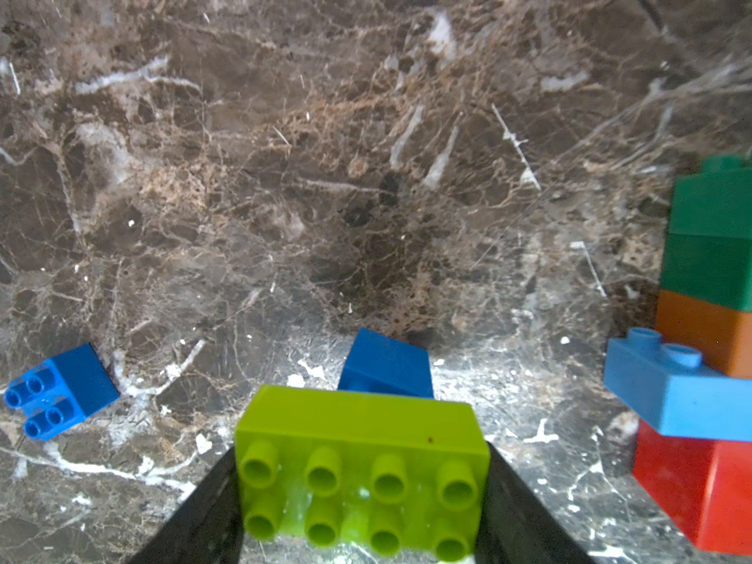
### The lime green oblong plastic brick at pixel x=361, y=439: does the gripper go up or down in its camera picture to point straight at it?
up

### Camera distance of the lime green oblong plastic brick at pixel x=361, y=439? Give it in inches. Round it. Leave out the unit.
3

